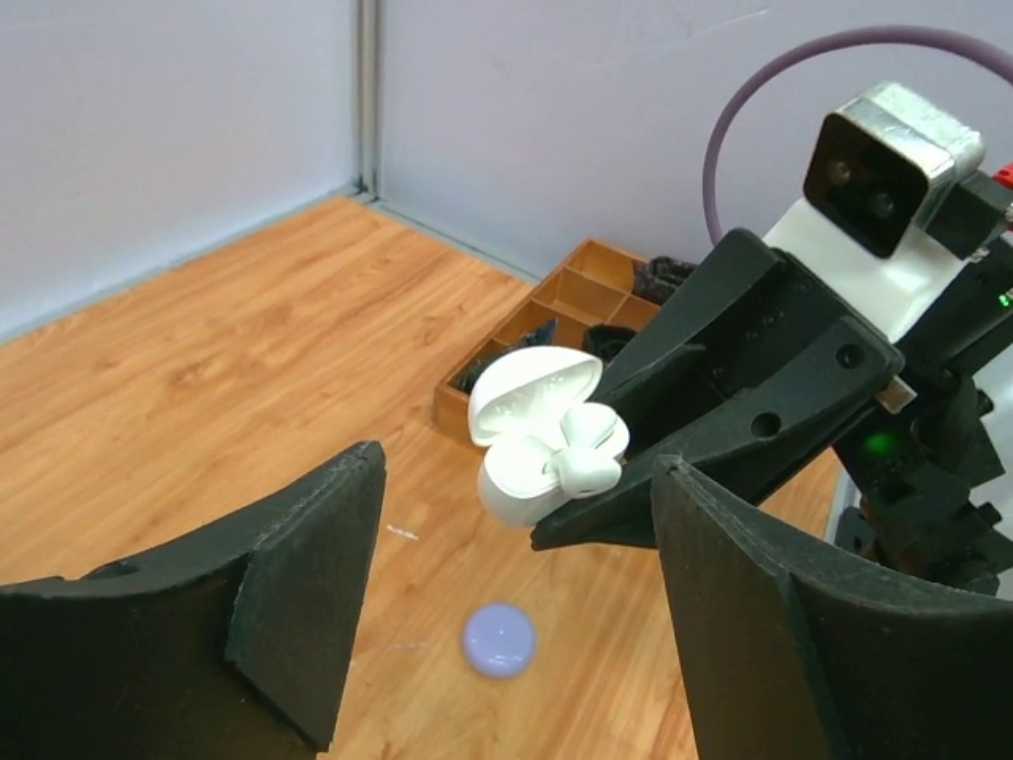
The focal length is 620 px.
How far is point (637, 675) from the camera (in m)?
0.423
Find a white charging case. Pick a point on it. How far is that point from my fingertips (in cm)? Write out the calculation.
Where the fingertips would meet: at (513, 462), depth: about 14.9 cm
White charging case: at (526, 391), depth: about 17.7 cm
Ahead = object depth - fingertip depth = 17.7 - 14.9 = 2.8 cm
Right of the fingertips: about 0.4 cm
Down from the fingertips: about -1.7 cm
Distance = sqrt(ahead^2 + right^2 + down^2) = sqrt(2.8^2 + 0.4^2 + (-1.7)^2) = 3.3 cm
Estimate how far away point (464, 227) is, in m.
0.896
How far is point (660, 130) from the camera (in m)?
0.684
